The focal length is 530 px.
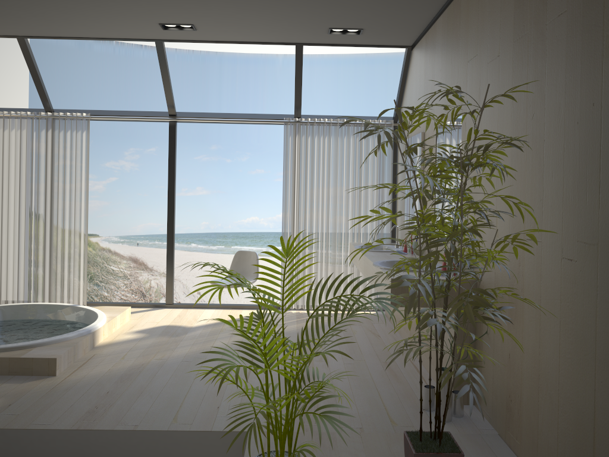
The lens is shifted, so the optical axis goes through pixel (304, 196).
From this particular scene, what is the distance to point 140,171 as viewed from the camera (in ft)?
50.4

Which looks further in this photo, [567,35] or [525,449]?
[525,449]

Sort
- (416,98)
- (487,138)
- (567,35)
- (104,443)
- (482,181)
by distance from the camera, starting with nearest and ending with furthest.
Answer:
(487,138) < (567,35) < (104,443) < (482,181) < (416,98)

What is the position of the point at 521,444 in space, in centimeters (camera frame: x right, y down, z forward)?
(106, 121, 257)

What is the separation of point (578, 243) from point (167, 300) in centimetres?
463

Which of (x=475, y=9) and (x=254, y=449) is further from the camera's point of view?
(x=475, y=9)

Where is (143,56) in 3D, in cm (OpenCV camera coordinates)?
(-469, -410, 1536)

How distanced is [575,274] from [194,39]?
13.5ft

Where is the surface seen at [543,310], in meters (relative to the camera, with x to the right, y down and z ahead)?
(1.08, 0.51, 2.38)

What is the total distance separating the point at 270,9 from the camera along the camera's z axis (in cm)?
423

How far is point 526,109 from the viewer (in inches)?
102

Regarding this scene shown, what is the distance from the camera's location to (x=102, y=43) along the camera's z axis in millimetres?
14853

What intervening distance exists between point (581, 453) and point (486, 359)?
3.34ft

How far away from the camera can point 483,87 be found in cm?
319

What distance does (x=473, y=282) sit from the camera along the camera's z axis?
128 inches

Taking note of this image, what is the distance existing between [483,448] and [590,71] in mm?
1897

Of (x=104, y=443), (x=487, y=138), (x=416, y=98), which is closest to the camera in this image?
(x=487, y=138)

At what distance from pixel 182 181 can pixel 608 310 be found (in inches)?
578

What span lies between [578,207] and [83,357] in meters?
3.57

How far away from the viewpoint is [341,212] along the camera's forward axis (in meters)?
5.71

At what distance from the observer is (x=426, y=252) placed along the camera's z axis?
4.47m

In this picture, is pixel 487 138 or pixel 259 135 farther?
pixel 259 135

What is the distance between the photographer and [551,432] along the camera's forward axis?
7.52 feet
